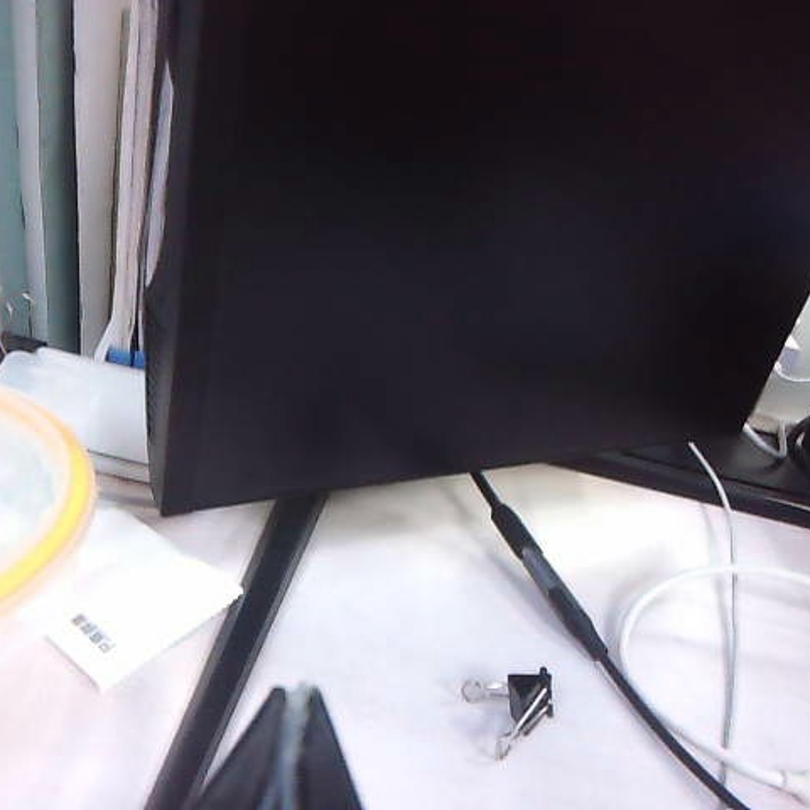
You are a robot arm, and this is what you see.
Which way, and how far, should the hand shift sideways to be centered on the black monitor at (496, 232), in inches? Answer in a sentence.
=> Seen from the wrist camera, the black monitor at (496, 232) is offset from the fingertips by 2.2 inches to the right.
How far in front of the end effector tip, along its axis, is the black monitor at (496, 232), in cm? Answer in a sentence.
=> Counting only the direction the gripper points, the black monitor at (496, 232) is ahead of the jaw tips by 23.8 centimetres.
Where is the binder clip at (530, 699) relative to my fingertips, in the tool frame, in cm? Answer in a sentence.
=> In the end effector's own frame, reaching the binder clip at (530, 699) takes a move of 6.9 centimetres to the right, 16.6 centimetres down and 14.3 centimetres forward.
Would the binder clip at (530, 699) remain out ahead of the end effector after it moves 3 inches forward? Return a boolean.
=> True
